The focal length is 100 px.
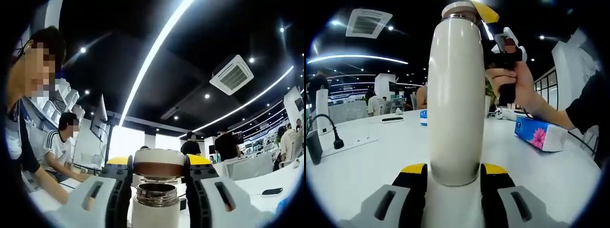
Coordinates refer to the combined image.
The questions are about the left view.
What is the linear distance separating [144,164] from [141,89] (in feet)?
9.258

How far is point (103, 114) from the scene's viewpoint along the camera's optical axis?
0.957 m

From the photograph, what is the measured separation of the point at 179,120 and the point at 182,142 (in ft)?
6.617

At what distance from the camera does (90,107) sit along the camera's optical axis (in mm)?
3680

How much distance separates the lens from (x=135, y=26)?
134.7cm

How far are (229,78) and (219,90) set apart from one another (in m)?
0.821

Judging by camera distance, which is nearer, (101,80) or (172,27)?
(172,27)

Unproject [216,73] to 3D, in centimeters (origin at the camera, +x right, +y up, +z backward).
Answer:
(127.1, 77.6, -178.0)

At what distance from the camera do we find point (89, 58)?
184.7 centimetres

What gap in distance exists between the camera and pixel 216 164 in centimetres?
50.6

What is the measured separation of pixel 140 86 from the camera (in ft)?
8.800

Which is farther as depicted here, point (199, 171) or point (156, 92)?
point (156, 92)

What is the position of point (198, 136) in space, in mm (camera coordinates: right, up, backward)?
(2380, -1529, -5309)

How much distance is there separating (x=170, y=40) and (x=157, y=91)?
1.476m

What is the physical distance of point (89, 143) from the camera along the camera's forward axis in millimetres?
3366

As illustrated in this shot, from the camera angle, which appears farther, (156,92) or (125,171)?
(156,92)

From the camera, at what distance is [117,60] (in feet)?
6.535
